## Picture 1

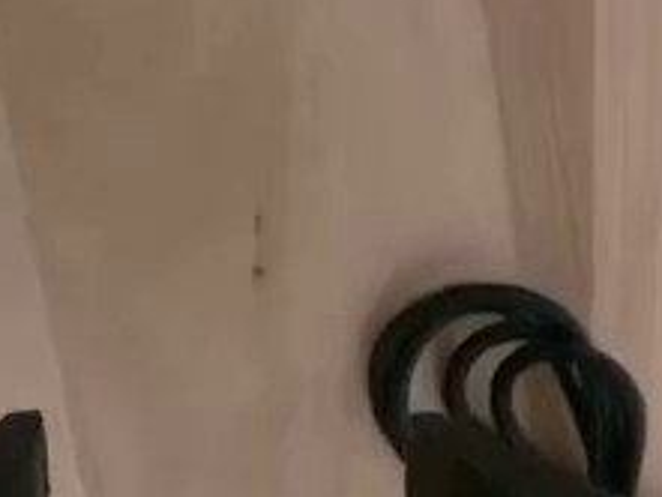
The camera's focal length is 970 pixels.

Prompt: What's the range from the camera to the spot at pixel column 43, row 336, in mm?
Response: 152mm

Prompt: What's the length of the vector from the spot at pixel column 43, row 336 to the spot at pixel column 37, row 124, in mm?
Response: 35mm

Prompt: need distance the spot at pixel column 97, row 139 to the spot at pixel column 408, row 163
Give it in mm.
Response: 53mm

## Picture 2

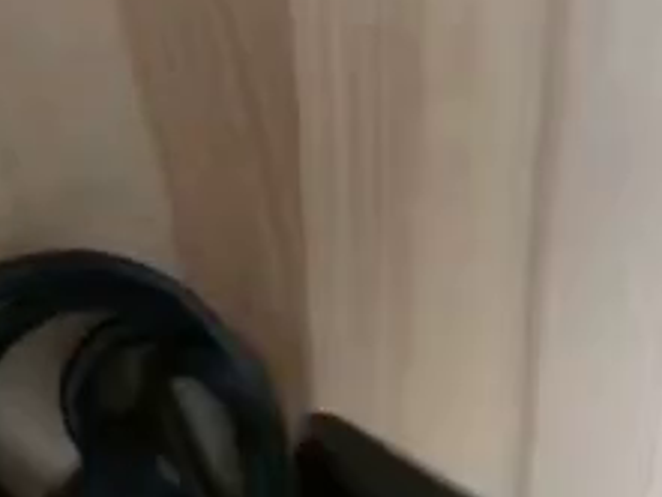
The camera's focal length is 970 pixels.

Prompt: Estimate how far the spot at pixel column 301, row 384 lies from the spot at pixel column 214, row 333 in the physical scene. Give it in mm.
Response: 18mm

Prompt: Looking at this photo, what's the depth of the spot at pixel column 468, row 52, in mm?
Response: 104mm

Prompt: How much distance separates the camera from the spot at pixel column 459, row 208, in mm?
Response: 112mm

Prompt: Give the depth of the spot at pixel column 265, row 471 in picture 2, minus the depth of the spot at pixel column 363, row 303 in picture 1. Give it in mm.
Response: -67mm

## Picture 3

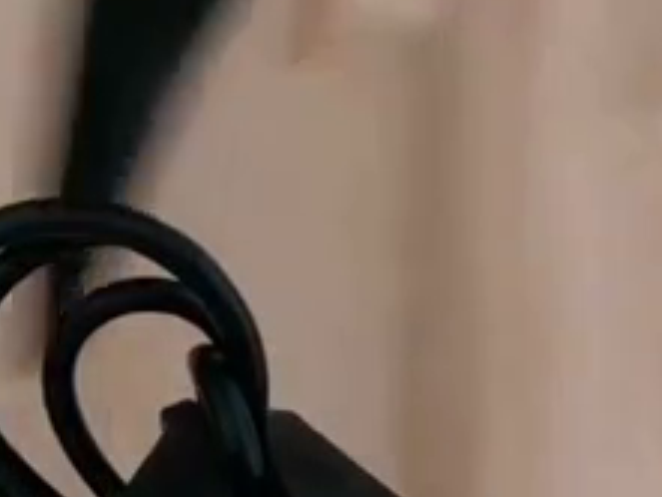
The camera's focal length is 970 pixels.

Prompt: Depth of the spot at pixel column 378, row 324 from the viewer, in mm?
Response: 373mm

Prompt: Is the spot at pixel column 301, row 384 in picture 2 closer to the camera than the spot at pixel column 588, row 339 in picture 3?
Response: Yep

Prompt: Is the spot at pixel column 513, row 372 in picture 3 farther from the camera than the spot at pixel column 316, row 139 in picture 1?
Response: Yep

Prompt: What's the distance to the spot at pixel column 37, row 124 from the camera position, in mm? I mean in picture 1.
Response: 143mm

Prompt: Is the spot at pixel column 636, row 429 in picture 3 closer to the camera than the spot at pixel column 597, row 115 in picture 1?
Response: Nope

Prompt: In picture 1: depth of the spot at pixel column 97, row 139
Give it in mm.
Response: 147mm

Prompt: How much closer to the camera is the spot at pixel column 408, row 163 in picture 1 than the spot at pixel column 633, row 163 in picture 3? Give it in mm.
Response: 262mm

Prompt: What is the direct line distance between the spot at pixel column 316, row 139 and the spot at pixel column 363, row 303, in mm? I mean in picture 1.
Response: 31mm

